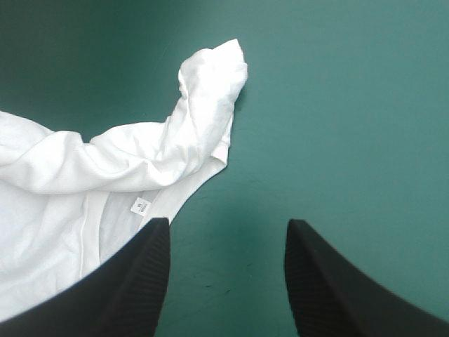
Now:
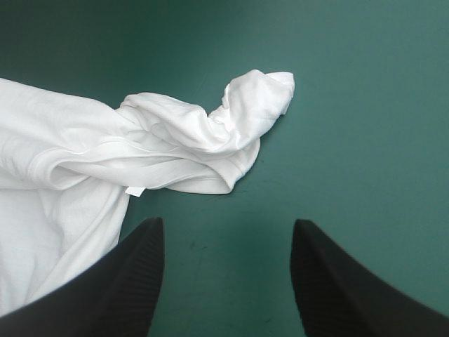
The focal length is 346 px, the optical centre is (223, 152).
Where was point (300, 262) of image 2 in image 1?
on the gripper
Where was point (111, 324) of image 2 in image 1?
on the gripper
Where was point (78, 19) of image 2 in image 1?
out of view
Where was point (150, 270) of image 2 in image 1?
on the gripper
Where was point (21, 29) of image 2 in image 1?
out of view
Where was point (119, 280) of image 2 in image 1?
on the gripper
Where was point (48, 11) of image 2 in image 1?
out of view
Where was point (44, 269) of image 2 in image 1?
[14, 225]
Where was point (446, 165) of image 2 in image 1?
[420, 107]
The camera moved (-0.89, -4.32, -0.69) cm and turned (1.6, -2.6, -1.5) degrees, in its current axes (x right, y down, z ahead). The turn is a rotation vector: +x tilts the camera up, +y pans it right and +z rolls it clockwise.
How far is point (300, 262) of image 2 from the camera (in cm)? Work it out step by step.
Same point in image 1: it moves with the camera, so can't triangulate
Depth ≈ 10.8 cm
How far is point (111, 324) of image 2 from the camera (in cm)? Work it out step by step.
Same point in image 1: it moves with the camera, so can't triangulate
Depth ≈ 7.1 cm
